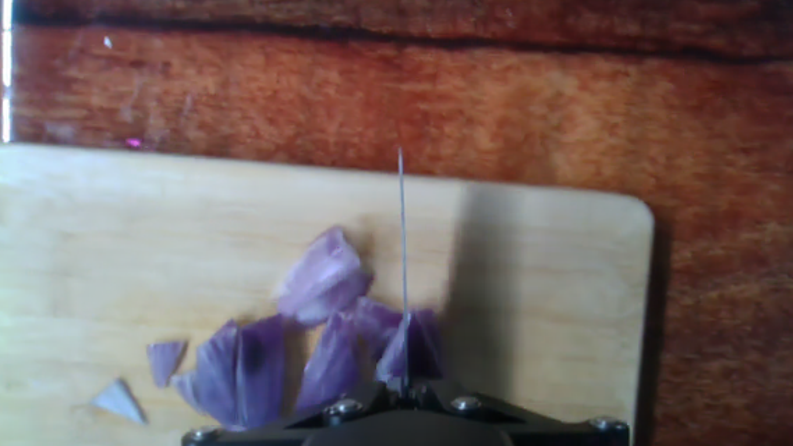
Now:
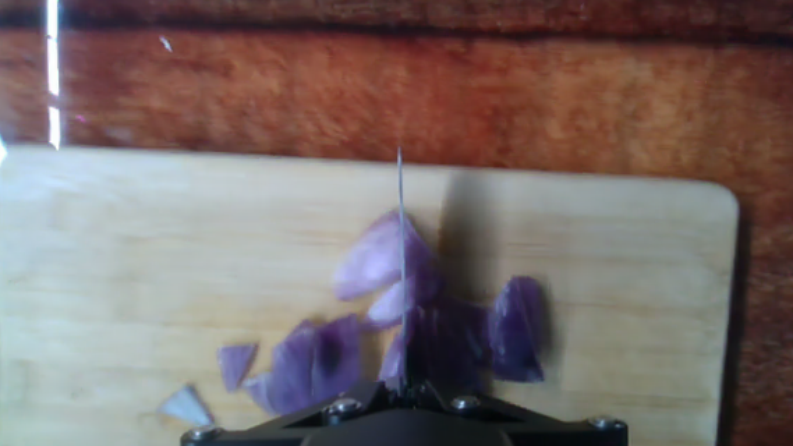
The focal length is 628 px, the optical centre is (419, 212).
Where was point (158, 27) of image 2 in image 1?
[99, 23]
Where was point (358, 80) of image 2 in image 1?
[293, 85]
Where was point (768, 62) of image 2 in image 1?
[694, 79]
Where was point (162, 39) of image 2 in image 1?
[102, 36]
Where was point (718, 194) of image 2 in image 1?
[635, 208]
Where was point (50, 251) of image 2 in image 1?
out of view
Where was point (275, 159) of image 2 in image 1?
[207, 160]
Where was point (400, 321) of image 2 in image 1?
[326, 322]
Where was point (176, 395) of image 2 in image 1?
[108, 389]
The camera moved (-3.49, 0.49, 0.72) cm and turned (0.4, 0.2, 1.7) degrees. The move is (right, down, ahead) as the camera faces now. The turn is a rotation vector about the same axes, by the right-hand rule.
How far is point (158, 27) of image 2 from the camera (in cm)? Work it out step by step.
In image 1: (99, 23)
Lens distortion: small
Corrected for the turn = (99, 23) rotated by (-0.4, -0.2, -1.7) degrees = (91, 37)
Disparity in x = 91 - 158 = -67 px
Pixels from centre = 91 - 419 = -328 px
Depth = (focal length · move right - pixels from centre · move ahead) / disparity = (628 · (-3.49) - (-328) · 0.72) / (-67) = (-2191.72 - (-236.16)) / (-67) = -1955.56 / (-67) = 29.2 cm
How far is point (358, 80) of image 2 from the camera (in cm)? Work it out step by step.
In image 1: (293, 85)
Lens distortion: small
Corrected for the turn = (293, 85) rotated by (-0.4, -0.2, -1.7) degrees = (287, 93)
Disparity in x = 287 - 358 = -71 px
Pixels from centre = 287 - 419 = -132 px
Depth = (focal length · move right - pixels from centre · move ahead) / disparity = (628 · (-3.49) - (-132) · 0.72) / (-71) = (-2191.72 - (-95.04)) / (-71) = -2096.68 / (-71) = 29.5 cm
